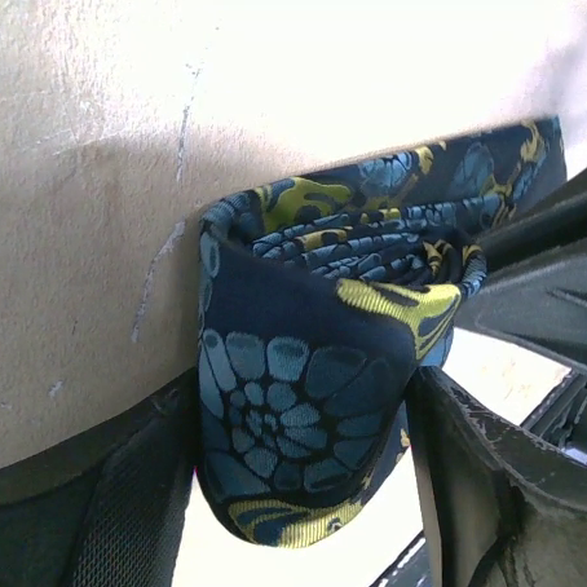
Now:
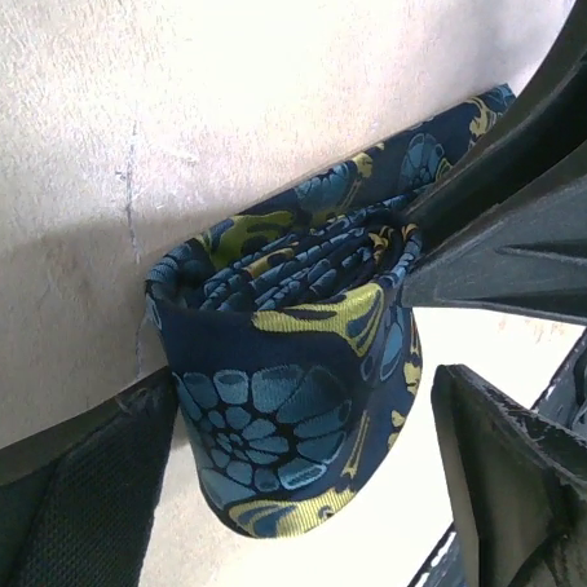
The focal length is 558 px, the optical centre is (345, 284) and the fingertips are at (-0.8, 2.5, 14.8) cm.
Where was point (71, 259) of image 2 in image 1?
[112, 174]
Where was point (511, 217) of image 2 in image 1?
[572, 261]
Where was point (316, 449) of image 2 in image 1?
[349, 451]
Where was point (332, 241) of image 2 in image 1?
[385, 237]
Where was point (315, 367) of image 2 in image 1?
[379, 358]
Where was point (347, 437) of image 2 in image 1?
[376, 445]
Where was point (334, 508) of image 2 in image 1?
[342, 521]
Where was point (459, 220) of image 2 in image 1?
[524, 252]
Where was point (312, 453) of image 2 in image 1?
[345, 455]
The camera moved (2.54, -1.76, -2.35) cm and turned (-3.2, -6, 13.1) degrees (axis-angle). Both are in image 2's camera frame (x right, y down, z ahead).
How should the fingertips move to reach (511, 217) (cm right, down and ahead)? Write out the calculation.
Same point in image 1: (572, 261)
Lens distortion: small
Without the rotation = (572, 261) rotated by (3.2, 6, -13.1) degrees = (629, 167)
Shift in x = 629 − 511 = 118 px
Pixels from centre = 629 − 345 = 284 px
Depth = (focal length × move right − pixels from centre × move ahead) ÷ shift = (558 × 2.54 − 284 × (-2.35)) ÷ 118 = (1417.32 − (-667.4)) ÷ 118 = 2084.72 ÷ 118 = 17.7 cm
Right of the camera = (x − centre x) × depth ÷ focal length = (511 − 345) × 17.7 ÷ 558 = 5.3 cm
Down from the camera = (y − centre y) × depth ÷ focal length = (217 − 284) × 17.7 ÷ 558 = -2.1 cm
Offset = (right, down, depth) − fingertips = (5.3, -2.1, 17.7) − (-0.8, 2.5, 14.8) = (6.1, -4.6, 2.9) cm
If I closed now, would that point be between the fingertips? no
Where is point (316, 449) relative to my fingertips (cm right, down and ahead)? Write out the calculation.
Same point in image 1: (349, 451)
Lens distortion: small
Without the rotation = (349, 451) rotated by (3.2, 6, -13.1) degrees = (441, 407)
Shift in x = 441 − 316 = 125 px
Pixels from centre = 441 − 345 = 96 px
Depth = (focal length × move right − pixels from centre × move ahead) ÷ shift = (558 × 2.54 − 96 × (-2.35)) ÷ 125 = (1417.32 − (-225.6)) ÷ 125 = 1642.92 ÷ 125 = 13.1 cm
Right of the camera = (x − centre x) × depth ÷ focal length = (316 − 345) × 13.1 ÷ 558 = -0.7 cm
Down from the camera = (y − centre y) × depth ÷ focal length = (449 − 284) × 13.1 ÷ 558 = 3.9 cm
Offset = (right, down, depth) − fingertips = (-0.7, 3.9, 13.1) − (-0.8, 2.5, 14.8) = (0.1, 1.4, -1.7) cm
If I closed now, would that point be between the fingertips? yes
